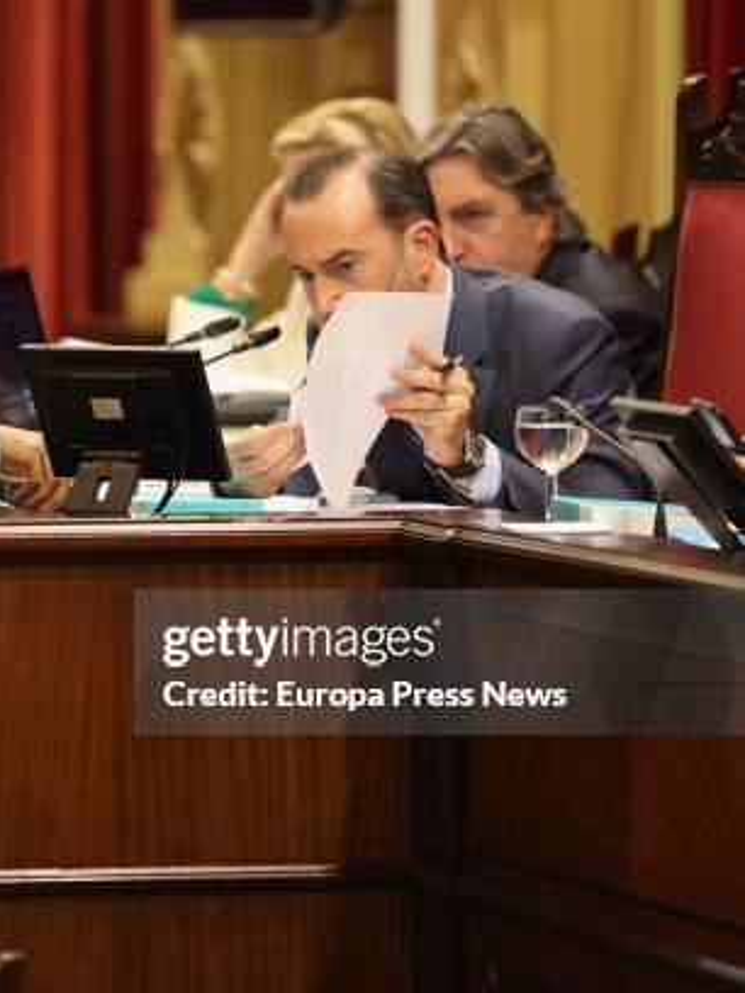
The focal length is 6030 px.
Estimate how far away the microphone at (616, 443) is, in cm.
700.8
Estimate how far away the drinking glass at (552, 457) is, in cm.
710.9
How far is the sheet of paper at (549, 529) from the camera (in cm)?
686.3
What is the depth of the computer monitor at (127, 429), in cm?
707.4
